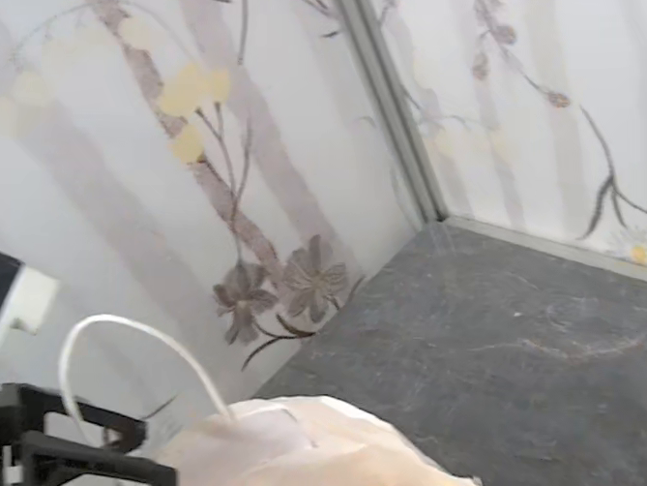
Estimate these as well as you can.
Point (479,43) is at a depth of 0.73 m.
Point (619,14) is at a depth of 0.59 m.
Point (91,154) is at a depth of 0.70 m.
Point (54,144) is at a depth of 0.68 m.
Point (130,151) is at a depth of 0.72 m.
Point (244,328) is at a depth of 0.85 m.
